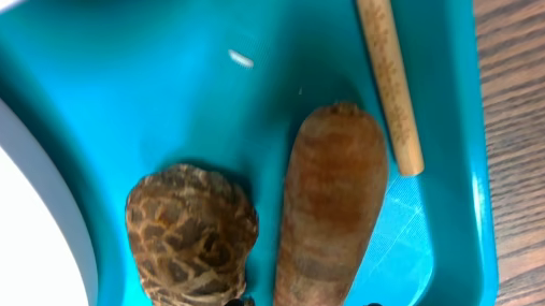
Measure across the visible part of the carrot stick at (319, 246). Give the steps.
True size ~ 2.2 cm
Edge pixels: (281, 238), (362, 256)
Size in pixels = sqrt((362 - 281)**2 + (256 - 238)**2) = 83 px
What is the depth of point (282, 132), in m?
0.10
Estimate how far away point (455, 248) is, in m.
0.11
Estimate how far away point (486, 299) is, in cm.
10.8
